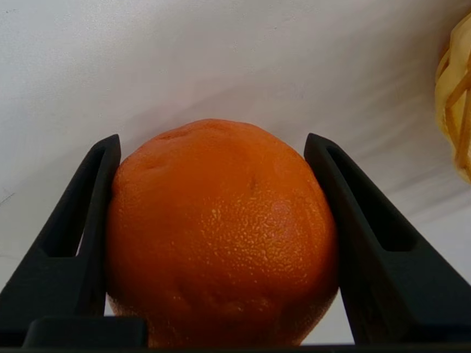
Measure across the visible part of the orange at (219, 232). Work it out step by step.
Actual size ~ 5.9 cm
Edge pixels: (106, 233), (335, 232)
Apparent size = sqrt((335 - 106)**2 + (233 - 232)**2) = 229 px
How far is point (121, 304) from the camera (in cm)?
8.9
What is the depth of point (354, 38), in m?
0.15
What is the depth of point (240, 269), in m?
0.08
